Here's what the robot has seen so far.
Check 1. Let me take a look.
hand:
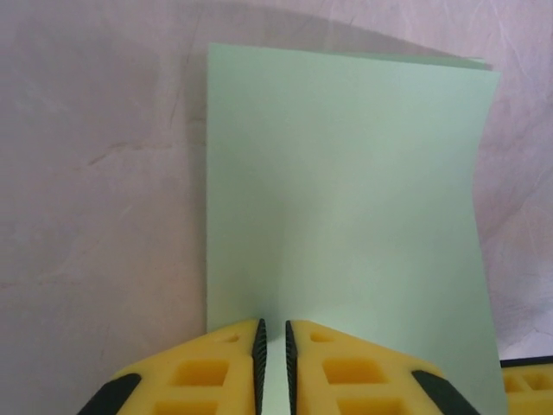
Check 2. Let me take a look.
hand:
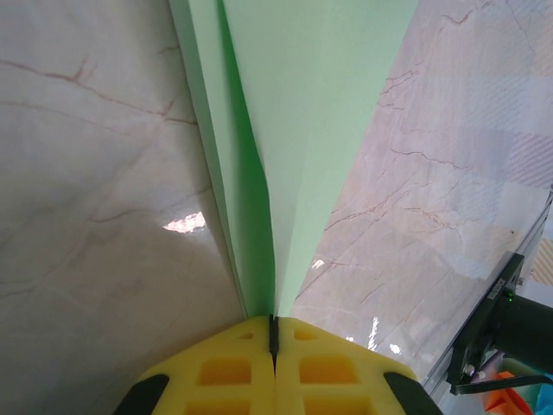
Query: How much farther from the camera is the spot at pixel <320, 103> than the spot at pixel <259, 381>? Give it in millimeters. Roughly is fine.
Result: 26 millimeters
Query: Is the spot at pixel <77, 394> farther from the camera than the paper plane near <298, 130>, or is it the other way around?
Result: the paper plane near <298, 130>
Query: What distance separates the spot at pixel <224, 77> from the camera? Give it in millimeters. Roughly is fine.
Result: 65 millimeters
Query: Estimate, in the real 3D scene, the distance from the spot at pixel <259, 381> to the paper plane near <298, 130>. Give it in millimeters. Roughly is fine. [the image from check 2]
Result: 56 millimeters
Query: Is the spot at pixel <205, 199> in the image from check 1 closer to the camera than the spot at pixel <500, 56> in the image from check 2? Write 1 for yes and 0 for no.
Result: 1
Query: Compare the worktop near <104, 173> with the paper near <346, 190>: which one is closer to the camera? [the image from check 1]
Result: the worktop
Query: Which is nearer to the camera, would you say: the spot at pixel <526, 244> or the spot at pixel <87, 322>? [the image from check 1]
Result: the spot at pixel <87, 322>
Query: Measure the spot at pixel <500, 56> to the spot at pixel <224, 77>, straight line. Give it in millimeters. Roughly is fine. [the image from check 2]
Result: 185 millimeters
